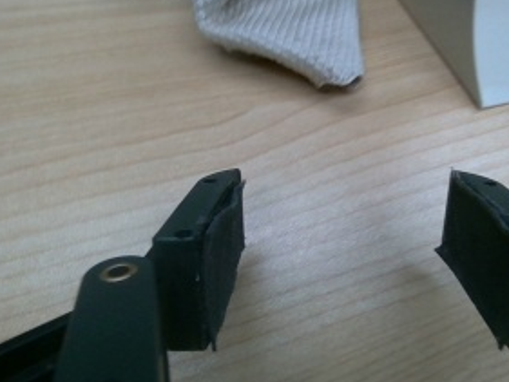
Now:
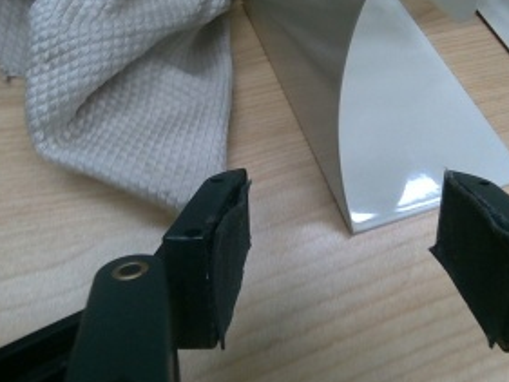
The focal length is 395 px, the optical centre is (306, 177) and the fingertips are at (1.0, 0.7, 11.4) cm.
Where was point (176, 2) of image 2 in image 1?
out of view
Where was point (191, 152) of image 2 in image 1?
[332, 29]
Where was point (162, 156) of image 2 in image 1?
[307, 31]
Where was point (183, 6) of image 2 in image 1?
out of view
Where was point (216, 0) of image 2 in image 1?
out of view
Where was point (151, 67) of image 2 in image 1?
out of view
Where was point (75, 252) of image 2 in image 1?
[230, 115]
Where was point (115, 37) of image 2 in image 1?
out of view
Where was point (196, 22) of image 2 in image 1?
out of view
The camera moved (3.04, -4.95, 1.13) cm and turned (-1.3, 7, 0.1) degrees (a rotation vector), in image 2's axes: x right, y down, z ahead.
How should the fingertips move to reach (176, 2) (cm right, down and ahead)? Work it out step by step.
Same point in image 1: out of view, so can't triangulate
Estimated depth ≈ 14.7 cm
Right of the camera = (x - centre x) × depth / focal length = (176 - 306) × 14.7 / 395 = -4.8 cm
Down from the camera = (y - centre y) × depth / focal length = (2 - 177) × 14.7 / 395 = -6.5 cm
From the fingertips = (right, down, depth) - fingertips = (-4.8, -6.5, 14.7) - (1.0, 0.7, 11.4) = (-5.8, -7.2, 3.3) cm
Is that point where the fingertips would close? no
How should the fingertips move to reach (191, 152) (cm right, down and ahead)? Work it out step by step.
Same point in image 1: (332, 29)
Lens distortion: small
Without the rotation = (332, 29) rotated by (1.3, -7, -0.1) degrees = (283, 19)
Shift in y = 19 - 152 = -133 px
Pixels from centre = 19 - 177 = -158 px
Depth = (focal length × move down - pixels from centre × move ahead) / shift = (395 × (-4.95) - (-158) × 1.13) / (-133) = (-1955.25 - (-178.54)) / (-133) = -1776.71 / (-133) = 13.4 cm
Right of the camera = (x - centre x) × depth / focal length = (191 - 306) × 13.4 / 395 = -3.9 cm
Down from the camera = (y - centre y) × depth / focal length = (152 - 177) × 13.4 / 395 = -0.8 cm
From the fingertips = (right, down, depth) - fingertips = (-3.9, -0.8, 13.4) - (1.0, 0.7, 11.4) = (-4.9, -1.5, 2.0) cm
Is that point where the fingertips would close? no
